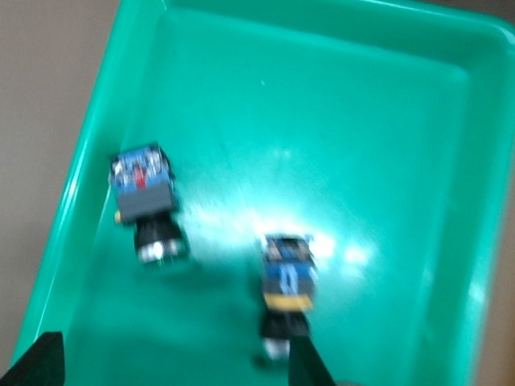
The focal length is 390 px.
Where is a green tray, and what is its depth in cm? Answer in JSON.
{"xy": [343, 115], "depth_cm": 25.2}
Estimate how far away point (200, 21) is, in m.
0.266
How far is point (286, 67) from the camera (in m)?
0.259
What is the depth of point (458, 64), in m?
0.250
